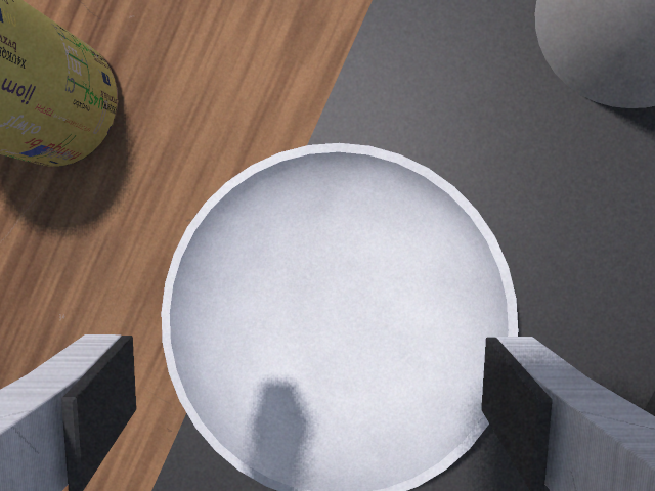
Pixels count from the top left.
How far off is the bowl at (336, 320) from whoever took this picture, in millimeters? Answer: The depth is 222 millimeters.
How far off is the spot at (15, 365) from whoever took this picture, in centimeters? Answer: That's 24.4 centimeters.
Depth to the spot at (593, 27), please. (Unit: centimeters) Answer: Roughly 17.4 centimeters.
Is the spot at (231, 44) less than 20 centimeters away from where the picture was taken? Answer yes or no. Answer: No.
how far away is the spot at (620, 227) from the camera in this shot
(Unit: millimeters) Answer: Estimated at 213 millimeters.
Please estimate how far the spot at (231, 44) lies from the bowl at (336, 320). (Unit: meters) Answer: It comes to 0.117 meters.
